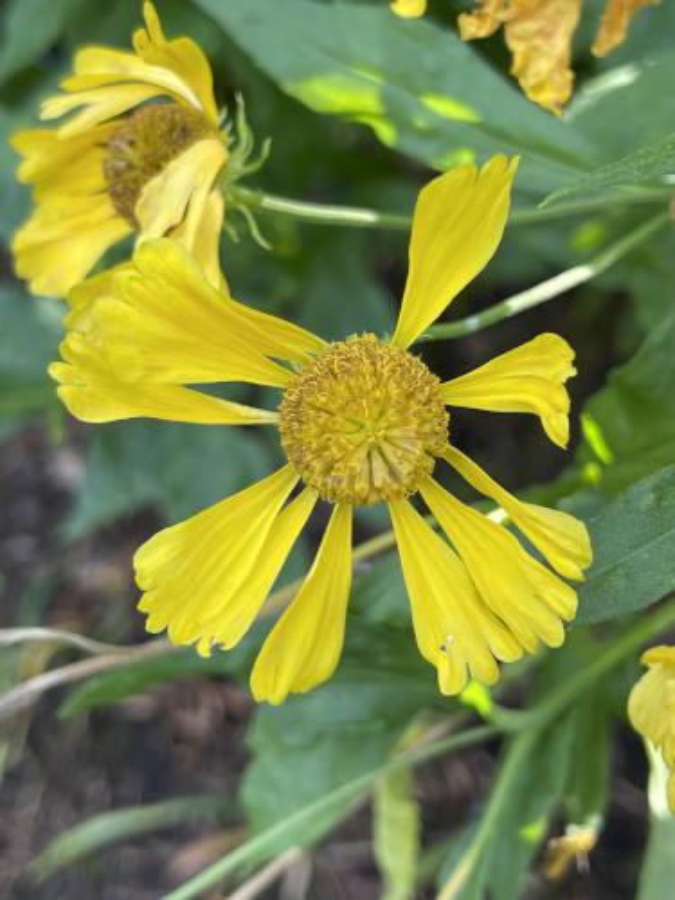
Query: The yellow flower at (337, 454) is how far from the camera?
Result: approx. 16.0 cm
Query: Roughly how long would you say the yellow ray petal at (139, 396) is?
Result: approx. 1.9 cm
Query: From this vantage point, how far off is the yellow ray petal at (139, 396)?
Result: approx. 15.6 cm
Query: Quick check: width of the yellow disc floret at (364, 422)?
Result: approx. 1.4 cm
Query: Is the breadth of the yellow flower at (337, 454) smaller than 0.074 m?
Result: yes
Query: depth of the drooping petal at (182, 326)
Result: approx. 15.5 cm
